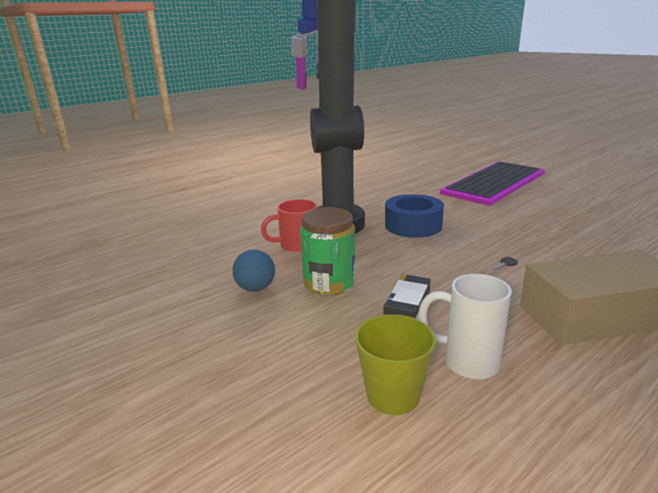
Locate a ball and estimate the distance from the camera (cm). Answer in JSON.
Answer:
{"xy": [253, 270], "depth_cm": 72.3}

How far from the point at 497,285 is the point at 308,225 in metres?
0.276

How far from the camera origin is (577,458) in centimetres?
45.9

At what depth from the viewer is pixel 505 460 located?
18.13 inches

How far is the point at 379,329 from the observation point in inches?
21.49

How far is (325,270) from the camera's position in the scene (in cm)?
71.8

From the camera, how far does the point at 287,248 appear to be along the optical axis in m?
0.891

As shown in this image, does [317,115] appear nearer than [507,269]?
No

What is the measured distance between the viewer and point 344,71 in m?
0.815

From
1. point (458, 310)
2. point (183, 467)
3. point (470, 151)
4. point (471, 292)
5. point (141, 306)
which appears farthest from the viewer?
point (470, 151)

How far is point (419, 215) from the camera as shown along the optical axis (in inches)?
35.67

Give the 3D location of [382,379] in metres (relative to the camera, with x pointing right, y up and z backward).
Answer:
(0.055, -0.135, -0.489)

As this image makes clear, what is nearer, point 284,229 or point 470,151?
point 284,229

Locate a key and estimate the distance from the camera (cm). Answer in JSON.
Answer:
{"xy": [506, 262], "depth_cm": 81.5}

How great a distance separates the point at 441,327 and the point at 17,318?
0.620m

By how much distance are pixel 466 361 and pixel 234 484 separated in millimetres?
285

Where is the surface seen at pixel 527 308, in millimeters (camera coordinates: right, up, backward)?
(281, -88, -680)

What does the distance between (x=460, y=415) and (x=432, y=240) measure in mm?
447

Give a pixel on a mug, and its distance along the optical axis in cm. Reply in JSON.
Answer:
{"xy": [289, 223], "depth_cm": 86.5}

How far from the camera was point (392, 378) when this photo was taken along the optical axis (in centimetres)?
48.4
